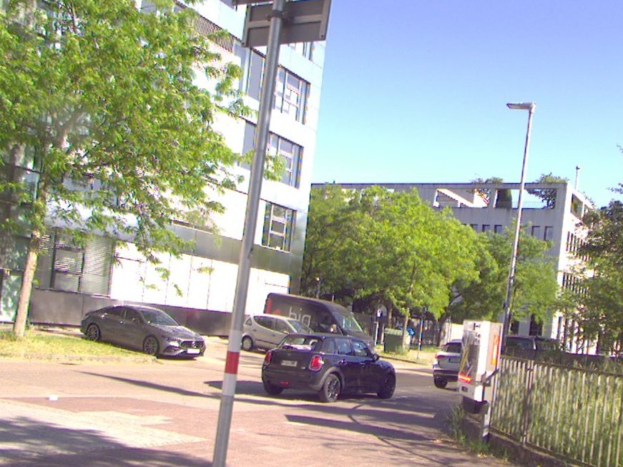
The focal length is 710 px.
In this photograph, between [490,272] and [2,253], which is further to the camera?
[490,272]

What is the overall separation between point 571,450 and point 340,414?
5238 mm

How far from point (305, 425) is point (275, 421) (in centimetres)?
48

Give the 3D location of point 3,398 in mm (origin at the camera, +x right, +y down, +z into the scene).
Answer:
(-4509, 2362, 10642)

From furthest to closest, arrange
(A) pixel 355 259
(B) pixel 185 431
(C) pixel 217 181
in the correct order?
(A) pixel 355 259 > (C) pixel 217 181 > (B) pixel 185 431

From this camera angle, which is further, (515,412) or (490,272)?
(490,272)

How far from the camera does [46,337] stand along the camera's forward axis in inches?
872

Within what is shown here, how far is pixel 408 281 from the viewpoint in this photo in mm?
36618

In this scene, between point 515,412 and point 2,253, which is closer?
point 515,412

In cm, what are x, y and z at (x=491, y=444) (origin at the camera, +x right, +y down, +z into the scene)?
(243, 272, 909)

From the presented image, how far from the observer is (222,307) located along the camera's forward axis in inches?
1311

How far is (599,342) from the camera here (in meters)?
14.2

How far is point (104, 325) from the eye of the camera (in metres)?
23.3

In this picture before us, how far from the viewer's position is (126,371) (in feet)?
57.5

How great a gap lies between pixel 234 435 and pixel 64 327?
65.5 feet

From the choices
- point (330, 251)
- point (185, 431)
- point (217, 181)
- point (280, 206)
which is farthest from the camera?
point (330, 251)

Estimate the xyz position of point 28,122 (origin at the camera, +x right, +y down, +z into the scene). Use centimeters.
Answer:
(-771, -284, 2075)

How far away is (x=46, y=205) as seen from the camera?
65.2 feet

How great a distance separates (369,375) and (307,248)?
110 ft

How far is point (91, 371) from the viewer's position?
53.7ft

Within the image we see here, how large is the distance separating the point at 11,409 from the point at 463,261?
3144 cm

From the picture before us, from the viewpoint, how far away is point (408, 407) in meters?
14.5

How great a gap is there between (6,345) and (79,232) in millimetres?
3410
